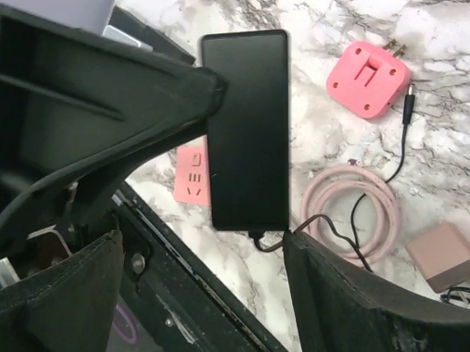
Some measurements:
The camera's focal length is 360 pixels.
1. Could you tell me the width of the small taupe charger located at <445, 256>? (Unit: cm) Format: JSON
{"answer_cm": 4.2}
2. Sanity check: how long is the black block located at <246, 143> really? (Unit: cm) Format: JSON
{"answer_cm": 7.1}
3. What width must the gripper clear to close on the black block located at <246, 143>? (Unit: cm) Format: JSON
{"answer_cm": 2.7}
4. Determine the distance from the pink wall socket located at <192, 176> to the small taupe charger located at <445, 256>. (Unit: cm) Format: JSON
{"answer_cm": 23.7}
